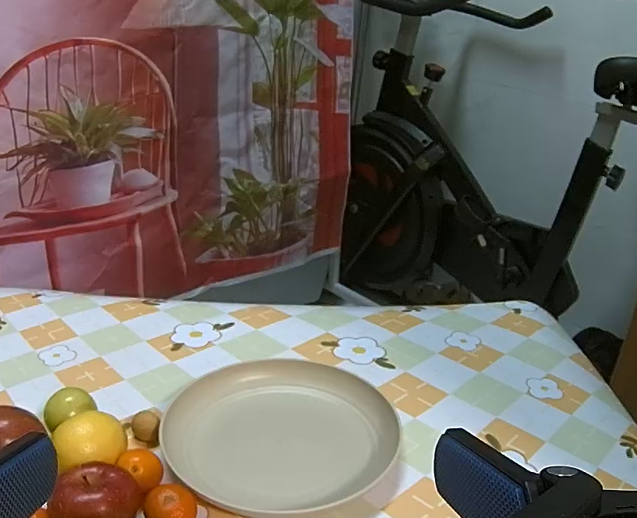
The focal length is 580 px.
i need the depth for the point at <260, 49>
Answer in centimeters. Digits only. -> 126.1
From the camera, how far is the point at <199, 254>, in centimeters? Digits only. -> 133.1
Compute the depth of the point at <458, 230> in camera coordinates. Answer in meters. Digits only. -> 1.468
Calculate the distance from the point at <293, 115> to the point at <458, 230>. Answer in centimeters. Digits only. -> 50.2
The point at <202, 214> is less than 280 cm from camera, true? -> yep
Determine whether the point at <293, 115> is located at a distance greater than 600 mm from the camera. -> yep
